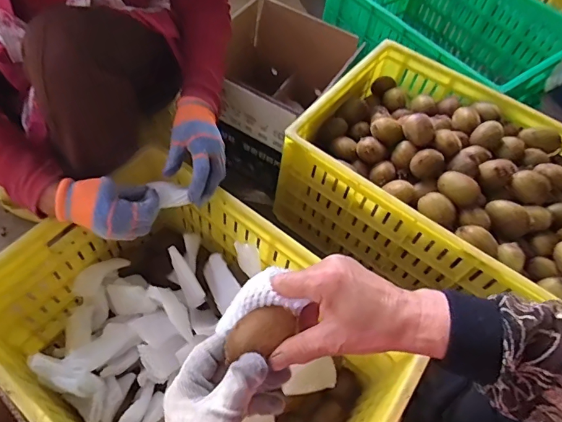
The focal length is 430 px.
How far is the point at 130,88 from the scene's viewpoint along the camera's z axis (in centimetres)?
54.1

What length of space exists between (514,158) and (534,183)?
0.095 meters

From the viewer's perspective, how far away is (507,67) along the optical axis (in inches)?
43.76

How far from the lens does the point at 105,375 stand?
603 millimetres

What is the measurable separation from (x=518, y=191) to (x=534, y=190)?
0.85 inches

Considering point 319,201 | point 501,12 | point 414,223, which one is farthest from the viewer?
point 501,12

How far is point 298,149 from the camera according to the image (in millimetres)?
700

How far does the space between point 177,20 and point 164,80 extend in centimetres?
12.3

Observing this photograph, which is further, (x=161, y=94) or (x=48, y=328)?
(x=48, y=328)

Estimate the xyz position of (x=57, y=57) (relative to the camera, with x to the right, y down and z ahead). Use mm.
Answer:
(-253, -173, 457)

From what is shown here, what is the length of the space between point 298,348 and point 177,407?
0.102 metres

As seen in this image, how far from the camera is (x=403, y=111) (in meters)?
0.831

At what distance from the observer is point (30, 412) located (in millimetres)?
438

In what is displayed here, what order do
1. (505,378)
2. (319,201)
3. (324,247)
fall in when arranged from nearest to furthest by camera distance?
(505,378)
(319,201)
(324,247)

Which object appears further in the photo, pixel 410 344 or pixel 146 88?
pixel 146 88

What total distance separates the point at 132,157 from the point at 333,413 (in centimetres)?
51.0

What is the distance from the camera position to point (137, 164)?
2.114 ft

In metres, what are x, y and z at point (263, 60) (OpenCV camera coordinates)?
(-0.044, -0.367, 1.016)

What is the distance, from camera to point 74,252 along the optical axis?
0.633 m

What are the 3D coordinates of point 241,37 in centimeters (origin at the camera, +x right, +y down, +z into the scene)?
(-9.5, -41.4, 98.9)

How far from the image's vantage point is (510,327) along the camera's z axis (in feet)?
1.010

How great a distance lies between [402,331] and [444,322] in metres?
0.030

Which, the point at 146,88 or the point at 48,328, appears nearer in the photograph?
the point at 146,88
